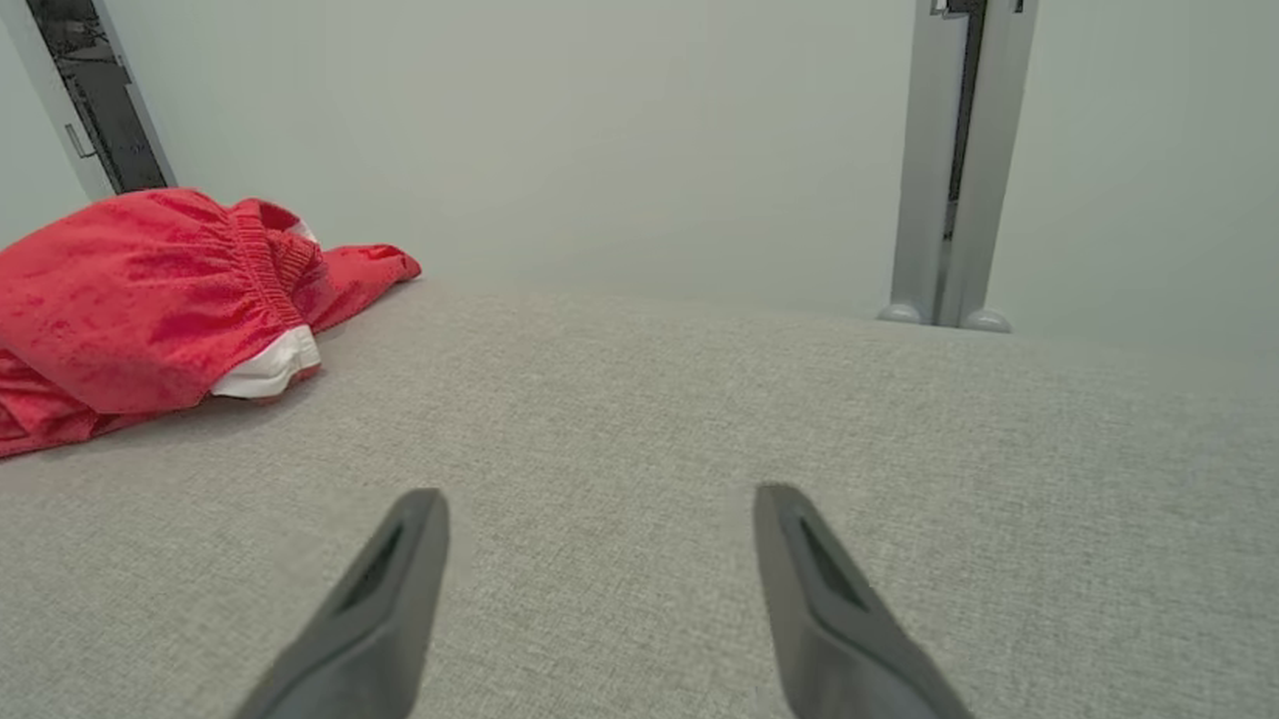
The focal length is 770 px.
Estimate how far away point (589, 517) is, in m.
0.28
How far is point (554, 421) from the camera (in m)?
0.34
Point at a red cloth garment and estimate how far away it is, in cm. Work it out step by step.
Pixel: (154, 305)
Endpoints: (80, 212), (132, 425)
Span in pixels = sqrt((132 - 80)^2 + (425 - 212)^2) = 219 px
True span: about 11.0 cm
Depth = focal length * true span / span in pixels = 770 * 11.0 / 219 = 38.7 cm
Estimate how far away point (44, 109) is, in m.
0.78
